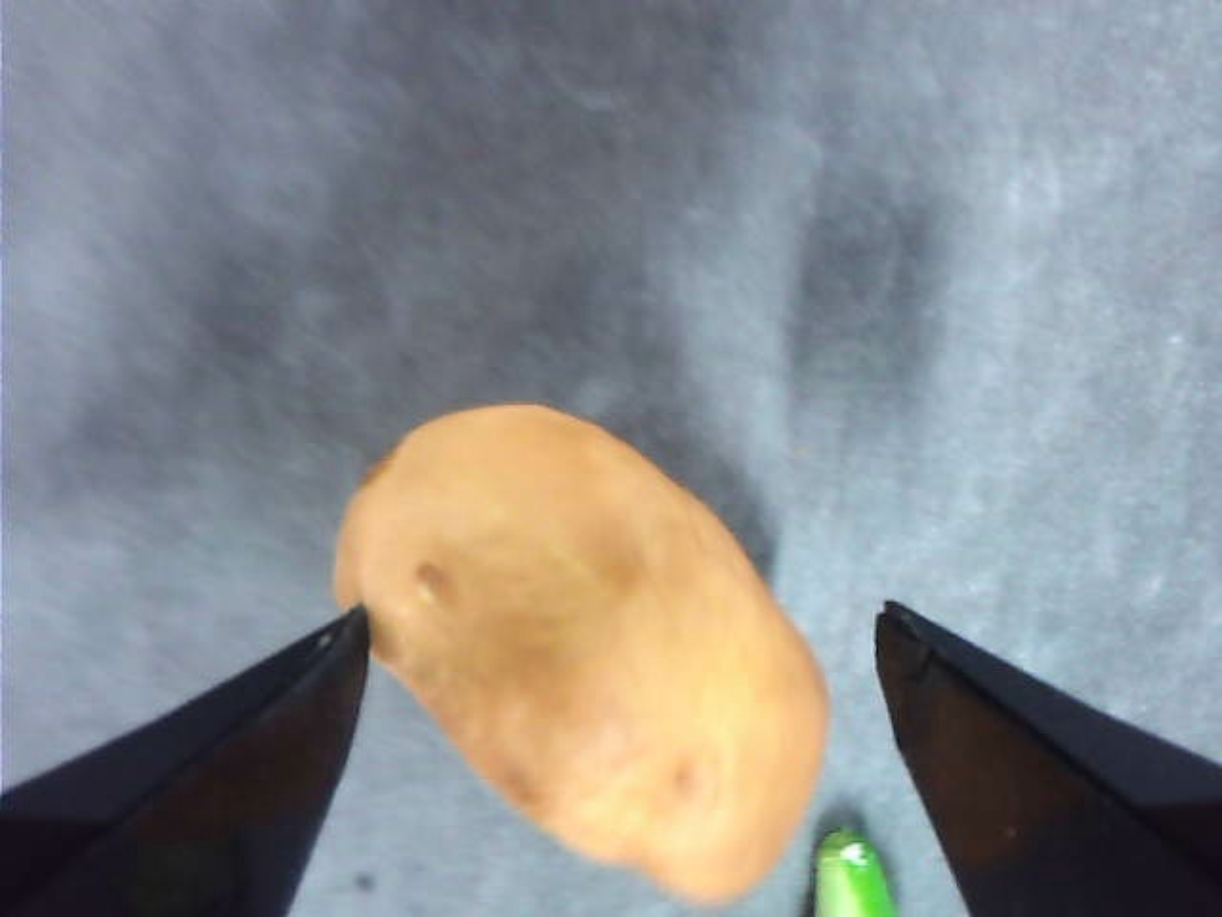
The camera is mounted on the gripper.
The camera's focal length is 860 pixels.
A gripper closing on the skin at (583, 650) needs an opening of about 0.056 metres.
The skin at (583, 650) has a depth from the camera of 0.125 metres.
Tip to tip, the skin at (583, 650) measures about 0.097 metres.
